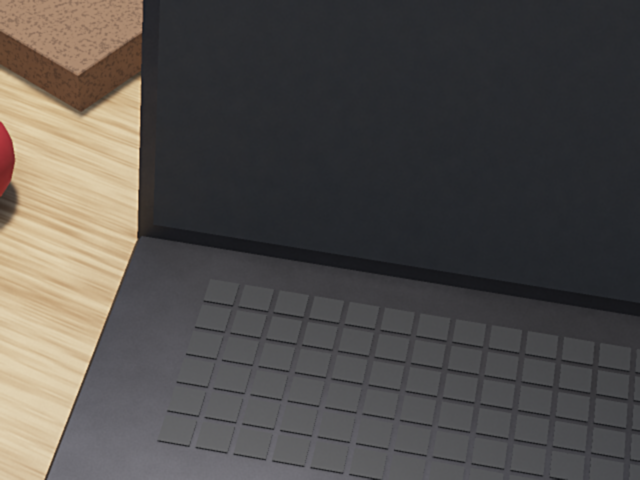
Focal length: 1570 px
<question>Is the laptop located at x=376, y=247 at less than 74 inches from the camera? Yes or no?</question>
<answer>yes</answer>
<question>What's the camera depth reading for the point at x=590, y=316?</question>
<answer>approx. 33.0 inches</answer>
<question>Is the point at x=636, y=239 less than 60 inches out from the lens? Yes or no?</question>
<answer>yes</answer>
<question>What's the depth of the point at x=280, y=291 in this frame?</question>
<answer>approx. 33.1 inches</answer>
